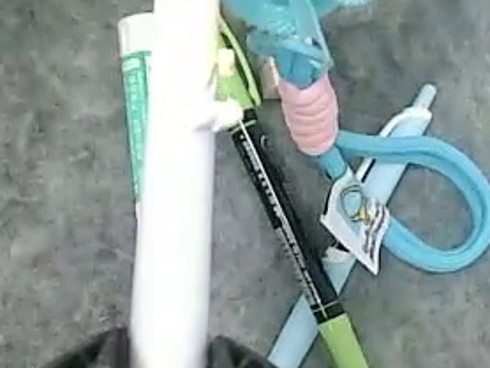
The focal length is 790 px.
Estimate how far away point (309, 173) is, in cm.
27.9
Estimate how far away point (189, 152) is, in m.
0.139
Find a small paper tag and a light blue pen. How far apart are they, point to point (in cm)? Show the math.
Small paper tag: pixel (355, 215), depth ≈ 27.5 cm
Light blue pen: pixel (381, 178), depth ≈ 28.1 cm
Difference in the image plane ≈ 1.7 cm
Depth difference = 28.1 - 27.5 = 0.6 cm
Straight-line distance = sqrt(difference in the image plane^2 + depth difference^2) = sqrt(1.7^2 + 0.6^2) = 1.8 cm
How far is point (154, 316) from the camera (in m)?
0.130
